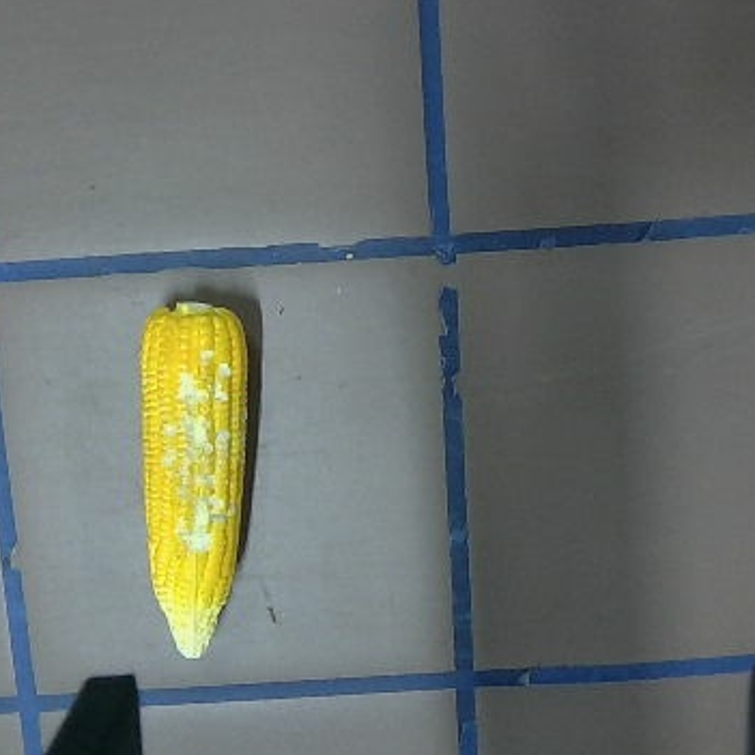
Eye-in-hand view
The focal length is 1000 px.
How far is it from the fingertips to the corn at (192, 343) in m? No need to be exact. Return JSON.
Answer:
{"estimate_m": 0.32}
